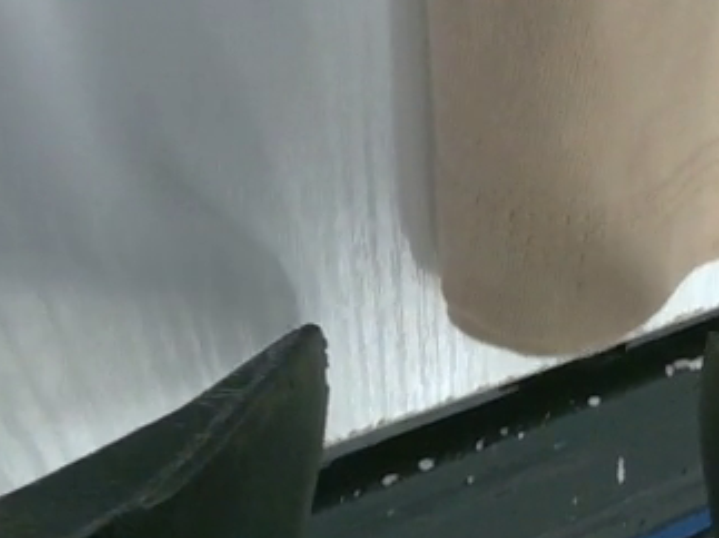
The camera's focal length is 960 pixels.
Taking the spot at 397,158 as the reference, how far behind it is the spot at 484,472 in depth (cm)? Leave out the unit.
=> 5.5
As seen in the photo, which lies farther from the camera: the spot at 335,430 or the spot at 52,339?
=> spot at 335,430
Tell me the distance from the camera to the spot at 375,519. Answer in cm. Leave out the unit.
=> 19.4
From the camera, how far is the spot at 646,198 (cm)? Leave out the unit.
=> 15.6
